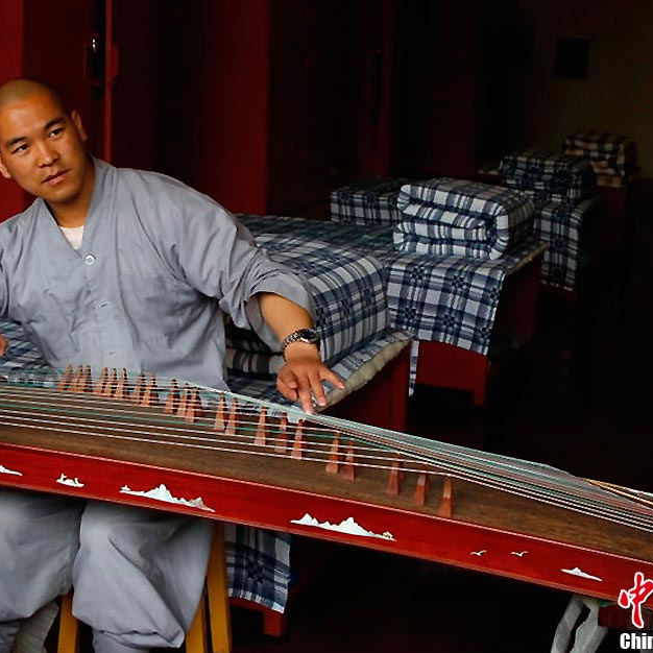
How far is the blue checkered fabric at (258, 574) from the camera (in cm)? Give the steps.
Edges: (258, 529), (258, 605)
True span: about 15.9 cm
Apparent span = 605 - 529 = 76 px
Focal length: about 1220 px
Distance = focal length * true span / apparent span = 1220 * 15.9 / 76 = 255.2 cm
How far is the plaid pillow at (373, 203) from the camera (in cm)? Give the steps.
Edges: (330, 202), (397, 202)
True span: about 30.8 cm
Apparent span = 397 - 330 = 67 px
Distance = focal length * true span / apparent span = 1220 * 30.8 / 67 = 560.8 cm
